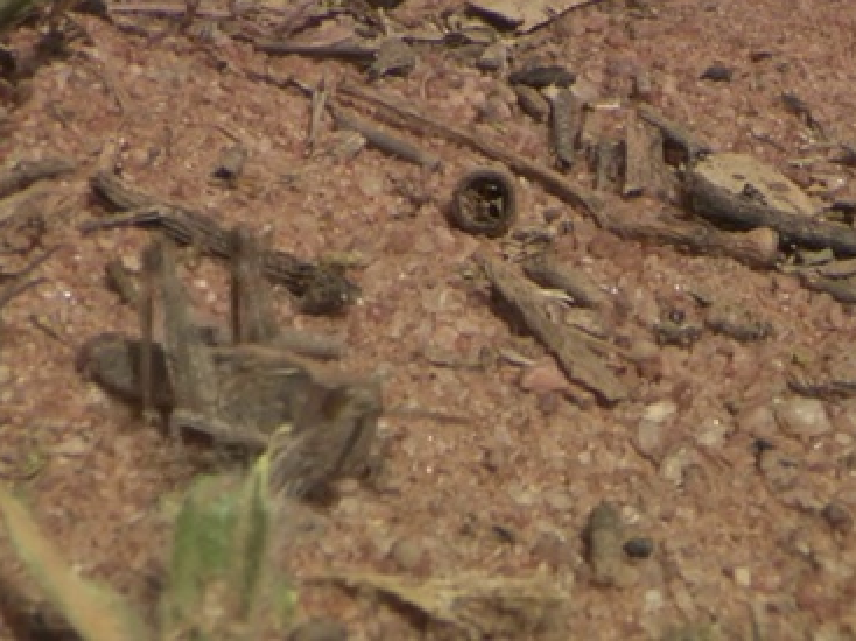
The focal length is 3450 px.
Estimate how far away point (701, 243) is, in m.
0.53
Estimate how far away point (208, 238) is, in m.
0.51
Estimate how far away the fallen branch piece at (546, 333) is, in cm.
50.6
